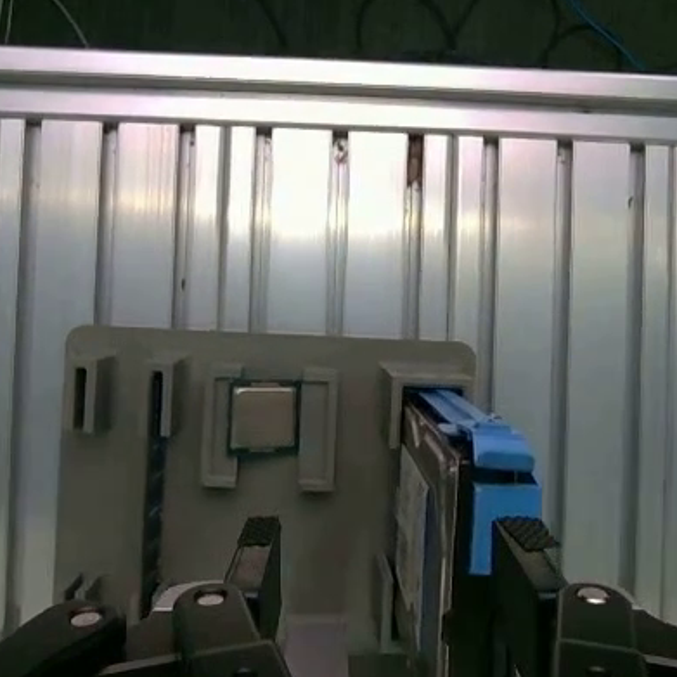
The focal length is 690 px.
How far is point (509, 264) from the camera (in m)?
0.364
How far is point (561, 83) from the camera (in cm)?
36.6
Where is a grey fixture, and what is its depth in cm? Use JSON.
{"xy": [115, 515], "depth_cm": 34.1}
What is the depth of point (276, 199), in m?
0.360
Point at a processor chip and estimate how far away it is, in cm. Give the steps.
Position in the image: (258, 418)
Edges: (261, 453), (264, 384)
Span in the image = √((264 - 261)² + (453 - 384)²) = 69 px
Real span ≈ 3.4 cm
Distance = focal length · real span / span in the image = 690 · 3.4 / 69 = 34.0 cm
